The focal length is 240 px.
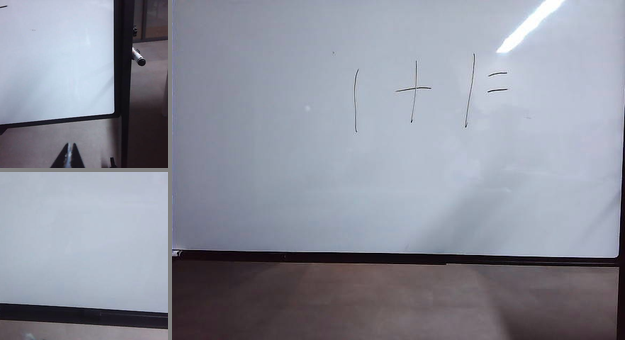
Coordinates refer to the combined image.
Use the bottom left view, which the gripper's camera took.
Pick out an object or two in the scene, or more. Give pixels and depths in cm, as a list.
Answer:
- black ledge (109,315): 46.4 cm

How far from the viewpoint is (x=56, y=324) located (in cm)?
45.7

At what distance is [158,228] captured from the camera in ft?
1.276

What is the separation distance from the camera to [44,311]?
0.450m

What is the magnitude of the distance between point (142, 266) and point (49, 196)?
0.644 ft

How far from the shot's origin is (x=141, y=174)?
13.83 inches

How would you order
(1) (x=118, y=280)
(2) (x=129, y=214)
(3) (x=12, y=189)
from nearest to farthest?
(3) (x=12, y=189) < (2) (x=129, y=214) < (1) (x=118, y=280)

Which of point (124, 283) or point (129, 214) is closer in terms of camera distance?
point (129, 214)

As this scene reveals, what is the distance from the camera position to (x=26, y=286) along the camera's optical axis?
42.7 centimetres

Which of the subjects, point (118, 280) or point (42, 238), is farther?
point (118, 280)

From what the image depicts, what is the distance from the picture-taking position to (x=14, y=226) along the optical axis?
374 mm

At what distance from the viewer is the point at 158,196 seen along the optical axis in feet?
1.201

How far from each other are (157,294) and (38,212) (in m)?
0.258

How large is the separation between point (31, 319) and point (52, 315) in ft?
0.131

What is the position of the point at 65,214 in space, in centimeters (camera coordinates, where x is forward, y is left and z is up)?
(37.1, 2.8, 6.5)

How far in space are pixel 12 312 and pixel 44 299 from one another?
0.064 m

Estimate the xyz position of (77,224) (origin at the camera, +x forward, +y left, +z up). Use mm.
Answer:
(379, 10, 50)

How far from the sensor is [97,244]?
397 mm
